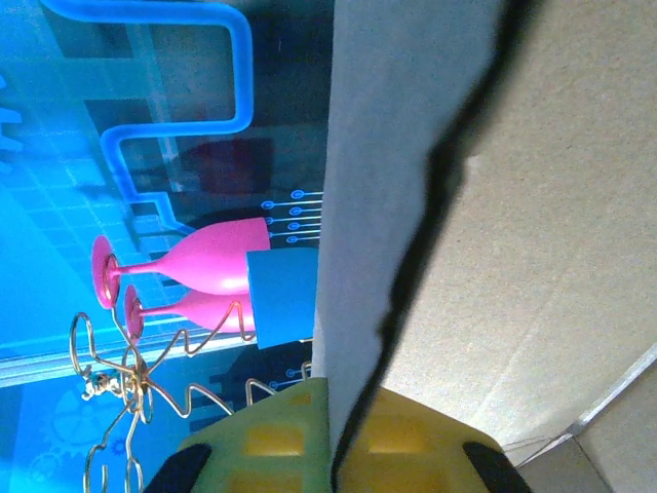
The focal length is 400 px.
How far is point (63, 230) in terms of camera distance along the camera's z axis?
49.4cm

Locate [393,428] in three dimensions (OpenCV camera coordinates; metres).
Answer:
(0.011, 0.032, 0.071)

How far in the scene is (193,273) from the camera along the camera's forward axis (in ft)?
1.343

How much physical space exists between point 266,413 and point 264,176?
436mm

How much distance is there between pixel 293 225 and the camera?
59.0cm

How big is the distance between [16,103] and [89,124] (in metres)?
0.055

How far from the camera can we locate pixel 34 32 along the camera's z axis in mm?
300

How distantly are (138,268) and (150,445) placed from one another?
1.651ft

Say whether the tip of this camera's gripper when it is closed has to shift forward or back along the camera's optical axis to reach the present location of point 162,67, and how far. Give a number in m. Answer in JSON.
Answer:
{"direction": "forward", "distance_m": 0.250}

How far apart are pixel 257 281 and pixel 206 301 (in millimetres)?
191

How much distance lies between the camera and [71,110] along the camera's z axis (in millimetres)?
360

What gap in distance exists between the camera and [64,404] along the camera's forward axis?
0.756 metres

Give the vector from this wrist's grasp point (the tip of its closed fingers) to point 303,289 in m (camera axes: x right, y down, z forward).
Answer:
(-0.022, -0.004, 0.225)

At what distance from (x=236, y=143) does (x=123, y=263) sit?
0.284 meters

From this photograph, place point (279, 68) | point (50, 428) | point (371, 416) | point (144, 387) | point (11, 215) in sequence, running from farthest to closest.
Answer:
point (50, 428)
point (11, 215)
point (144, 387)
point (279, 68)
point (371, 416)

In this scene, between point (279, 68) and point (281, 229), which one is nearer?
point (279, 68)

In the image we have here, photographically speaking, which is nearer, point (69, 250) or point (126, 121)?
point (126, 121)

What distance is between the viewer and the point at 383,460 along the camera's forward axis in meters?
0.060

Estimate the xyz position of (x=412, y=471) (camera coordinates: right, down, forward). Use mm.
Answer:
(12, 33, 59)

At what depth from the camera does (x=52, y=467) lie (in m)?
0.705

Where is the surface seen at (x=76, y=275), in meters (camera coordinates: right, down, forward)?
(-0.372, 0.037, 0.584)

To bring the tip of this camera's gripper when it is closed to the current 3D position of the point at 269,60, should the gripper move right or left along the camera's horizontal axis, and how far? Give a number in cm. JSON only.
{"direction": "left", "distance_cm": 5.6}

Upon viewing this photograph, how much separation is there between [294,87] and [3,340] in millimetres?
701

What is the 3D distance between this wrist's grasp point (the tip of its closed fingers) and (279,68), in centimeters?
34.4

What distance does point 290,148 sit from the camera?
457 mm

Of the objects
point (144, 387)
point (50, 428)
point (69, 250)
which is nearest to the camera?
point (144, 387)
